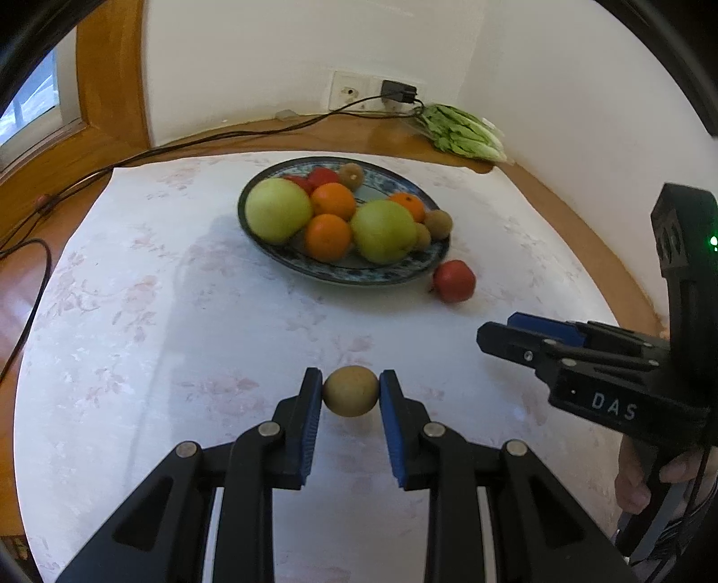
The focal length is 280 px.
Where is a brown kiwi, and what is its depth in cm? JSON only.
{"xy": [350, 172], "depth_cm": 23.4}
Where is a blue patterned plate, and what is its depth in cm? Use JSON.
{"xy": [382, 183], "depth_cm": 26.2}
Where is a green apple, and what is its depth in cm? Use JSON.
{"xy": [382, 227], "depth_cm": 16.9}
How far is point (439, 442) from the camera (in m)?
0.072
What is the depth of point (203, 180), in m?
0.239
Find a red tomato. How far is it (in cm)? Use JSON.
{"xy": [454, 282], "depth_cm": 17.7}
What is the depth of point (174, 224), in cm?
19.3
